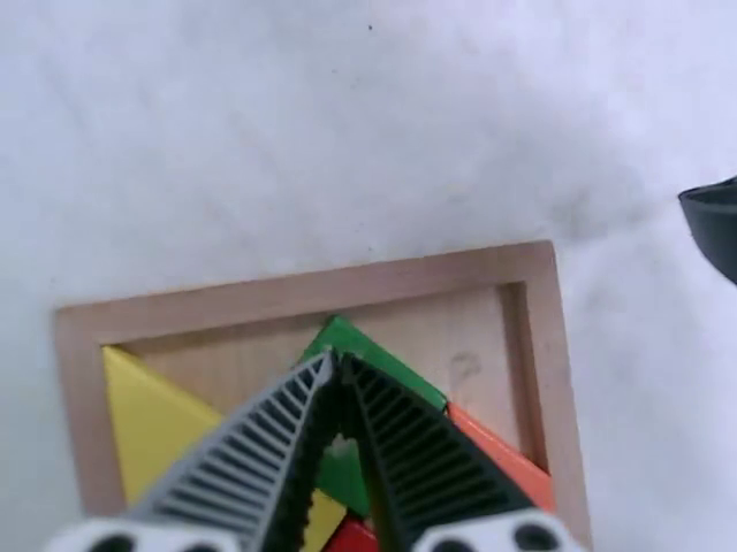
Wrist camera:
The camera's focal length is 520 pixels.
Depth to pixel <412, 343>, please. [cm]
13.6 centimeters

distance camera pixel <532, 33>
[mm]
144 millimeters

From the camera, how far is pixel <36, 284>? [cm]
12.4 centimeters

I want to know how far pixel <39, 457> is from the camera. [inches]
4.9 inches

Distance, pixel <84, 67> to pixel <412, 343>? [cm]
10.6 centimeters

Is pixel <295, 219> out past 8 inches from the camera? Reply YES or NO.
NO

